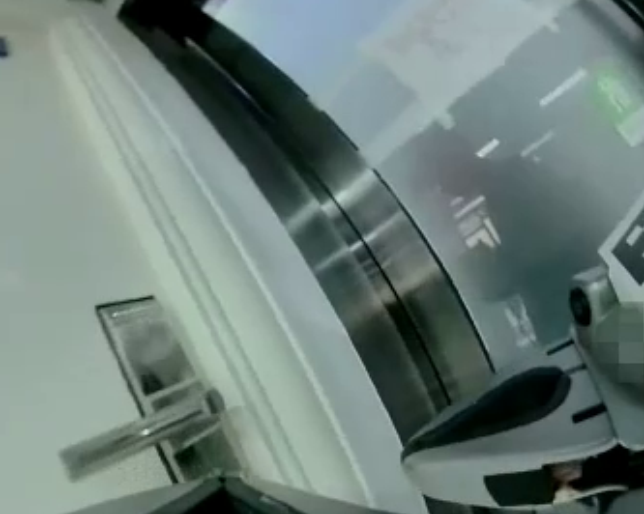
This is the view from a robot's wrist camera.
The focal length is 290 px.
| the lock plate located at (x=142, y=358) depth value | 8.6 inches |
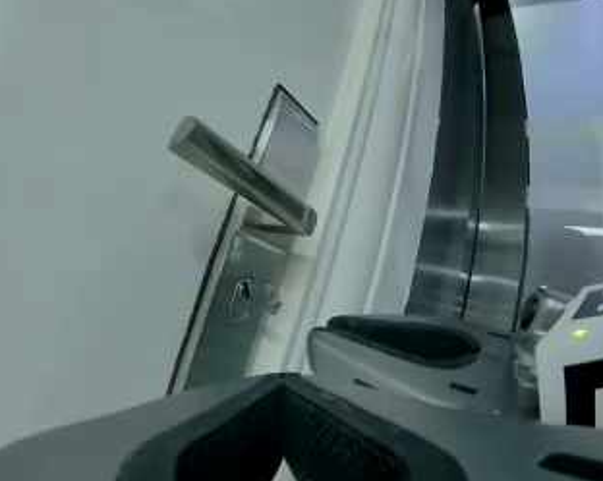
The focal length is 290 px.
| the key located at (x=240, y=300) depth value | 9.7 inches |
